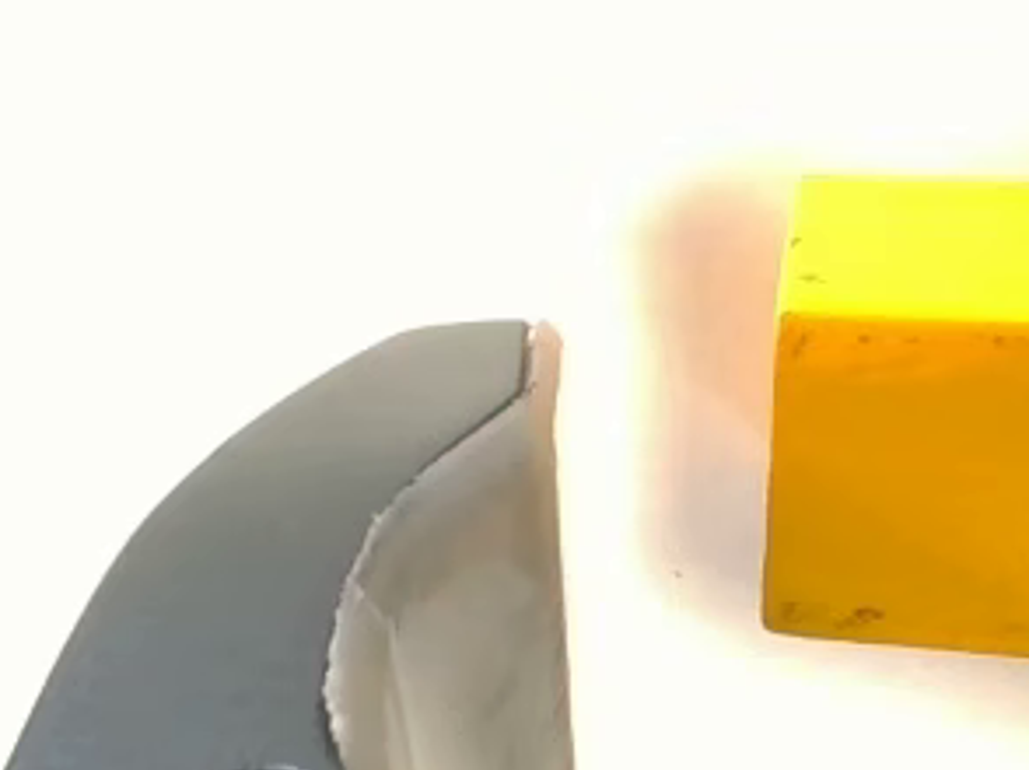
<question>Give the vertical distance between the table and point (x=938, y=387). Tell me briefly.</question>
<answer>It's 4.3 cm up.</answer>
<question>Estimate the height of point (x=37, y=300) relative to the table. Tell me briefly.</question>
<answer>Its height is 0.0 cm.</answer>
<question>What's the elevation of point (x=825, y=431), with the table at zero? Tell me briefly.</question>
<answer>Its height is 4.3 cm.</answer>
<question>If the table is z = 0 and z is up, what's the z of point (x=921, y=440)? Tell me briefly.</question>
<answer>Its height is 4.3 cm.</answer>
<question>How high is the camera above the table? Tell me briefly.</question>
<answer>It's 15.7 cm up.</answer>
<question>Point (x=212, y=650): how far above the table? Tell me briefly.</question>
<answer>It's 9.9 cm up.</answer>
